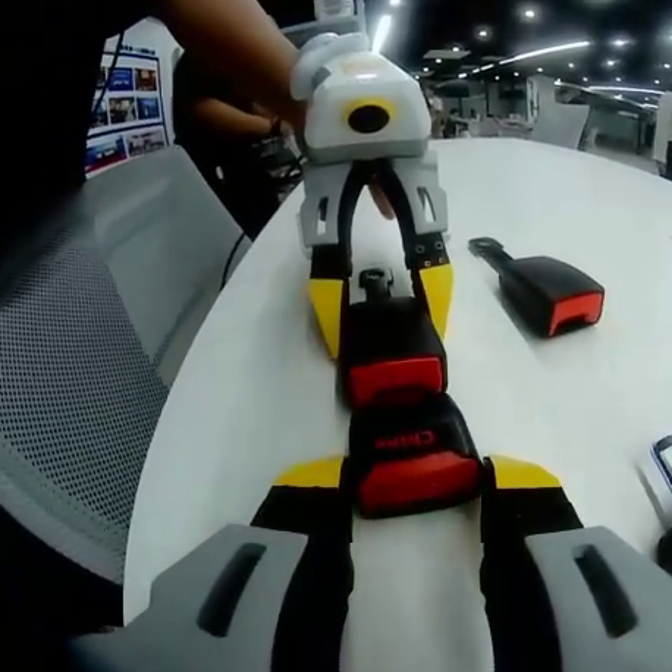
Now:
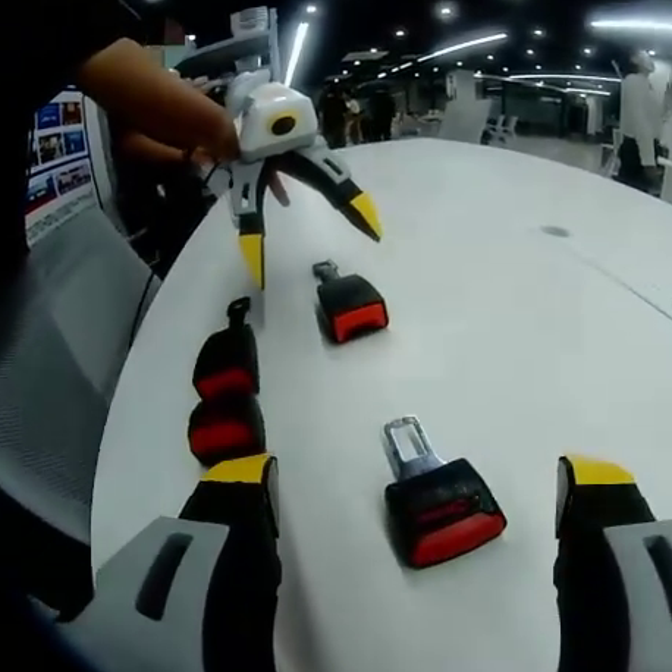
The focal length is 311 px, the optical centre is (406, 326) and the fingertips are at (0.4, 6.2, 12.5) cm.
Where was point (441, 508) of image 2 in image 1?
out of view
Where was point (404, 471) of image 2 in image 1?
out of view
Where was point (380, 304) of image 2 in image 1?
[599, 294]
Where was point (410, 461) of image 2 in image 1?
out of view
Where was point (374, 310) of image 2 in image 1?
[592, 301]
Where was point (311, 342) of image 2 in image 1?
[506, 332]
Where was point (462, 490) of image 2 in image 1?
out of view
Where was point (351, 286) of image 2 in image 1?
[552, 269]
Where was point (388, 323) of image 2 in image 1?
[598, 319]
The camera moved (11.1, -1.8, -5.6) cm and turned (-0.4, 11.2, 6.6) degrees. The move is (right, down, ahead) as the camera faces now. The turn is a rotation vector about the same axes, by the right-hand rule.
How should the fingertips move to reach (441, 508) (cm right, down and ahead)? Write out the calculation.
Same point in image 1: out of view, so can't triangulate
Depth ≈ 12.7 cm
Right of the camera ≈ 1.7 cm
Down from the camera ≈ 8.5 cm
Offset = (right, down, depth) - fingertips = (1.7, 8.5, 12.7) - (0.4, 6.2, 12.5) = (1.3, 2.3, 0.2) cm
Is that point where the fingertips would close? no
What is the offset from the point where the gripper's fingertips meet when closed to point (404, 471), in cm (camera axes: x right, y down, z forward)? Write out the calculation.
Same point in image 1: out of view, so can't triangulate
Depth ≈ 16.1 cm
Right of the camera ≈ -0.1 cm
Down from the camera ≈ 8.2 cm
Offset = (right, down, depth) - fingertips = (-0.1, 8.2, 16.1) - (0.4, 6.2, 12.5) = (-0.5, 2.0, 3.6) cm
Is that point where the fingertips would close? no
